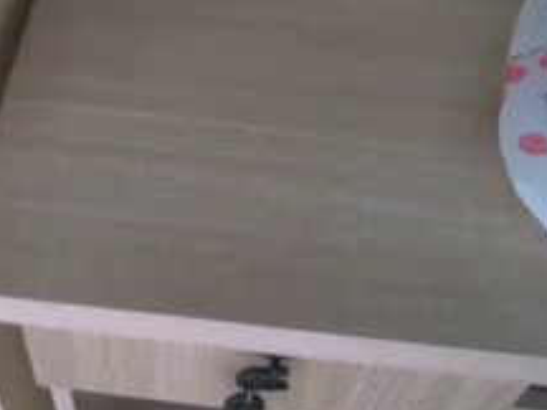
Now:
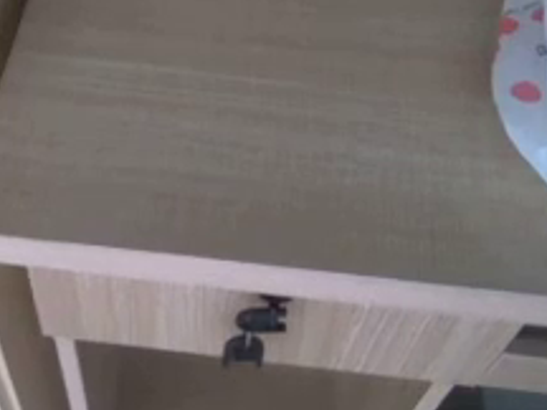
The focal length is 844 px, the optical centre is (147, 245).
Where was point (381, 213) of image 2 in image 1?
[386, 271]
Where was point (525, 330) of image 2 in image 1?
[533, 389]
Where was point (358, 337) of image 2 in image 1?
[361, 393]
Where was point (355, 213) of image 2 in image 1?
[360, 271]
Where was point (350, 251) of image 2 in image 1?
[355, 312]
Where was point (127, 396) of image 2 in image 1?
out of view
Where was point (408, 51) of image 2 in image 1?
[413, 97]
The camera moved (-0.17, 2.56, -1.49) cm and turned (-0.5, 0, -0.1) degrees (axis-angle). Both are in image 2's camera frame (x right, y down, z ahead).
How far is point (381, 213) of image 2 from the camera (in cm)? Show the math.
In image 1: (386, 271)
Lens distortion: small
Without the rotation = (386, 271) rotated by (0.5, 0, 0.1) degrees = (386, 264)
Disparity in y = 264 - 213 = 51 px
Pixels from centre = 264 - 245 = 19 px
Depth = (focal length * move down - pixels from centre * move ahead) / disparity = (844 * 2.56 - 19 * (-1.49)) / 51 = (2160.64 - (-28.31)) / 51 = 2188.95 / 51 = 42.9 cm
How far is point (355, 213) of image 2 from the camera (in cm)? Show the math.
In image 1: (360, 271)
Lens distortion: small
Without the rotation = (360, 271) rotated by (0.5, 0, 0.1) degrees = (360, 264)
Disparity in y = 264 - 213 = 51 px
Pixels from centre = 264 - 245 = 19 px
Depth = (focal length * move down - pixels from centre * move ahead) / disparity = (844 * 2.56 - 19 * (-1.49)) / 51 = (2160.64 - (-28.31)) / 51 = 2188.95 / 51 = 42.9 cm
